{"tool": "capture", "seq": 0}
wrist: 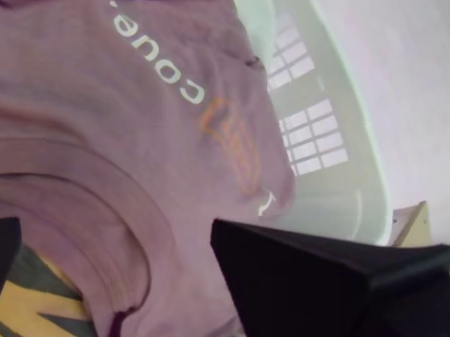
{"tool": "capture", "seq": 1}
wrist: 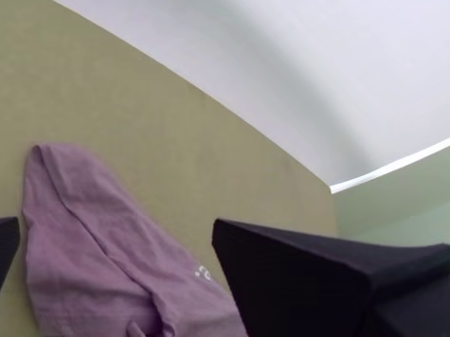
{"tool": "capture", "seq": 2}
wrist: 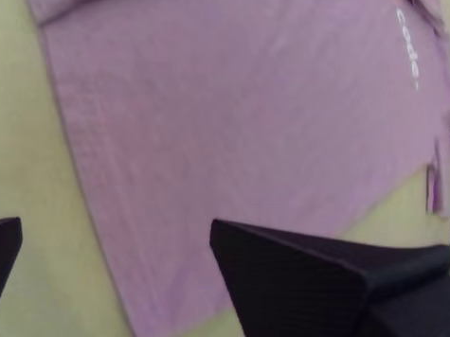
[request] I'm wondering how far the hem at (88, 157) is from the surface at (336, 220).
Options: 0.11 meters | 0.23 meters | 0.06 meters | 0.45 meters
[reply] 0.23 meters
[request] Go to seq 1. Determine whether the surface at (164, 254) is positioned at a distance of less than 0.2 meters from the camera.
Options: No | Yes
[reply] No
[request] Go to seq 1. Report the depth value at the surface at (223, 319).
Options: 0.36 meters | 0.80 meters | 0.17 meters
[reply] 0.36 meters
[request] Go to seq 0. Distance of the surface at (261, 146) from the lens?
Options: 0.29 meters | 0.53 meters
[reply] 0.29 meters
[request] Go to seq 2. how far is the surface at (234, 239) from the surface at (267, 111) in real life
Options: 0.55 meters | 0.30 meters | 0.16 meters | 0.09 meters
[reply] 0.16 meters
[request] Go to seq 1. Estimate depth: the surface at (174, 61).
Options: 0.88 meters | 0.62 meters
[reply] 0.62 meters
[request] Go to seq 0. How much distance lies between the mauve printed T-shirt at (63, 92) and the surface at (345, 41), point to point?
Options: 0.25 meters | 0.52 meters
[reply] 0.52 meters
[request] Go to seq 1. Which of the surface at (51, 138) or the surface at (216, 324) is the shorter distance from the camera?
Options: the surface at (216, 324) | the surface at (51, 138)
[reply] the surface at (51, 138)
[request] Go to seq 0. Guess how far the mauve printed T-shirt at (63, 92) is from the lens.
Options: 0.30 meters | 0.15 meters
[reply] 0.15 meters
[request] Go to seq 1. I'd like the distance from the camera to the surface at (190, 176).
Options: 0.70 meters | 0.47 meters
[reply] 0.47 meters
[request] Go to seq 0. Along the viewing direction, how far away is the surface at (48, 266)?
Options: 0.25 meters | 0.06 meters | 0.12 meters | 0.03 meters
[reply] 0.12 meters
